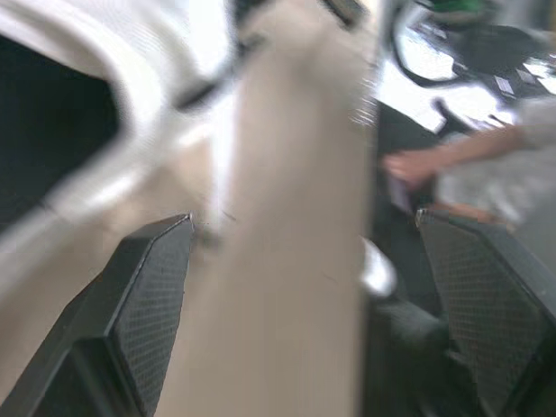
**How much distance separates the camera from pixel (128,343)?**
6.0 centimetres

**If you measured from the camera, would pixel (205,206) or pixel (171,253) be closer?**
Pixel (171,253)

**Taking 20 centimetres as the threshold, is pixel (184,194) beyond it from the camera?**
No

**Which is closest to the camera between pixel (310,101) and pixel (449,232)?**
Pixel (449,232)

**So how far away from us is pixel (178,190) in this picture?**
15.8 centimetres

